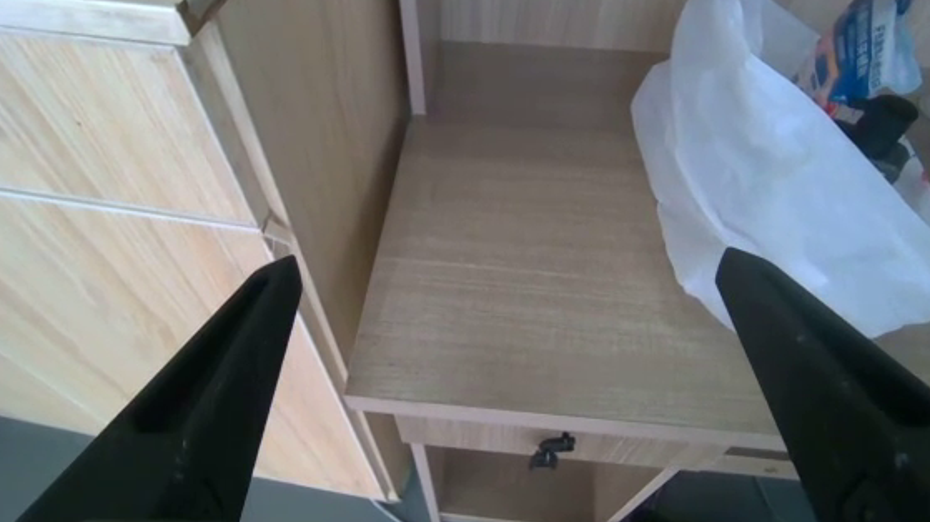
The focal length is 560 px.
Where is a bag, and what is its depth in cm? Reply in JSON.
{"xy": [767, 187], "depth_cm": 39.1}
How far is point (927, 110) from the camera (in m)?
0.59
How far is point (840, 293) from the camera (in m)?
0.39
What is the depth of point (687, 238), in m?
0.44
